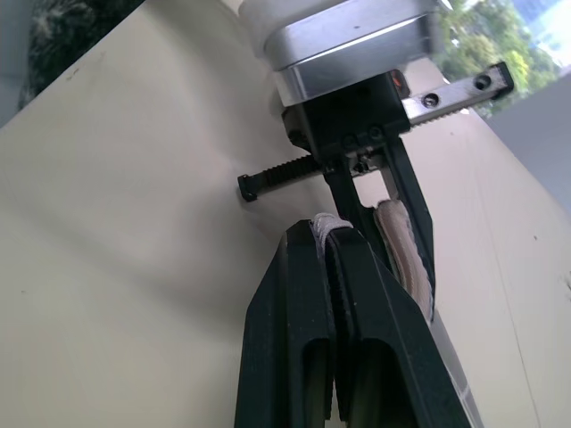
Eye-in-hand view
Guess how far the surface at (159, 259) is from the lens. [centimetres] 12.4
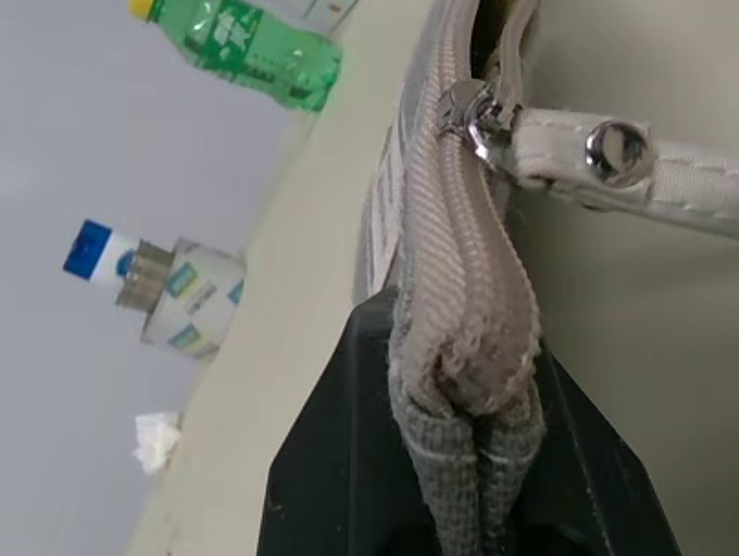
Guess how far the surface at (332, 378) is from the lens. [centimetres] 7.4
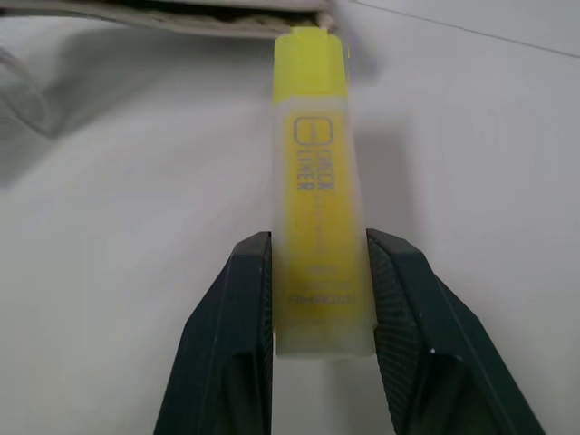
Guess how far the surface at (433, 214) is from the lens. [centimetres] 13.3
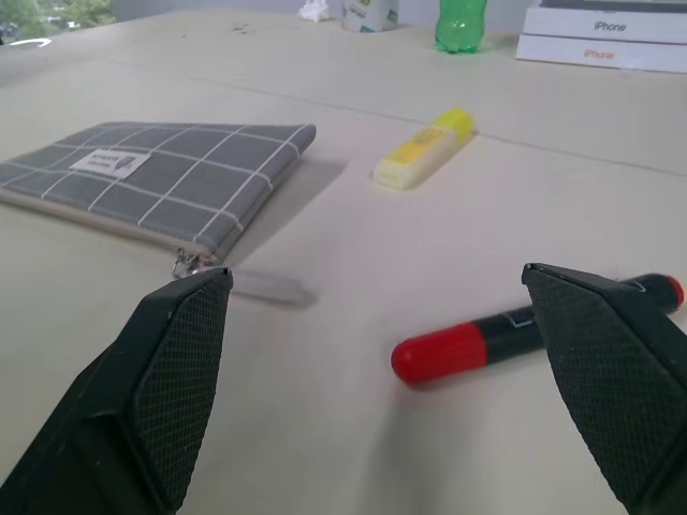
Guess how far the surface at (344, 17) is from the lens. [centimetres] 61.9
